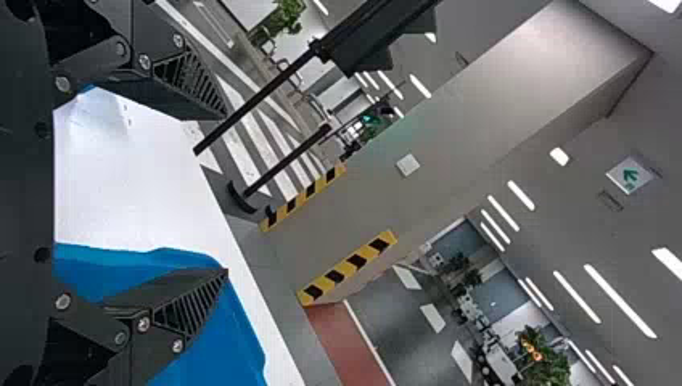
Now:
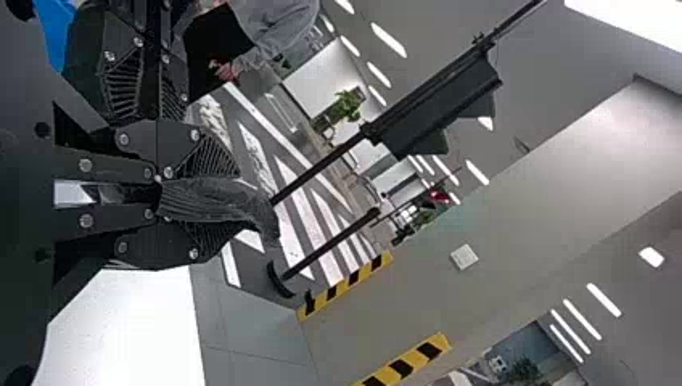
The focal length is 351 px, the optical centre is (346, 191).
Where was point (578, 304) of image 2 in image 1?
[500, 201]
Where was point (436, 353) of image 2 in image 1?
[385, 245]
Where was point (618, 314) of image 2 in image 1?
[532, 207]
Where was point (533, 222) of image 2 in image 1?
[466, 131]
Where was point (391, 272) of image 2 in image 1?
[345, 182]
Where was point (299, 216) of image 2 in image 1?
[250, 138]
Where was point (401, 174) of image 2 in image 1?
[346, 90]
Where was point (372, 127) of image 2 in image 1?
[321, 44]
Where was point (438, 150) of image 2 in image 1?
[386, 66]
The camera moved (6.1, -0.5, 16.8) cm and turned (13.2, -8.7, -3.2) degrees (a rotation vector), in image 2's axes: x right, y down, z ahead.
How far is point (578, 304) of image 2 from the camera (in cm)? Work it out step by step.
Same point in image 1: (500, 201)
Lens distortion: small
Corrected for the turn = (500, 201) rotated by (-13.2, 8.7, 3.2) degrees = (573, 300)
Disparity in x = 573 - 578 = -5 px, too small to triangulate
Depth by eye ≈ 652.8 cm
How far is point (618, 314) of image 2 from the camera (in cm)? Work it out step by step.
Same point in image 1: (532, 207)
Lens distortion: small
Corrected for the turn = (532, 207) rotated by (-13.2, 8.7, 3.2) degrees = (614, 310)
Disparity in x = 614 - 618 = -4 px, too small to triangulate
Depth by eye ≈ 502.9 cm
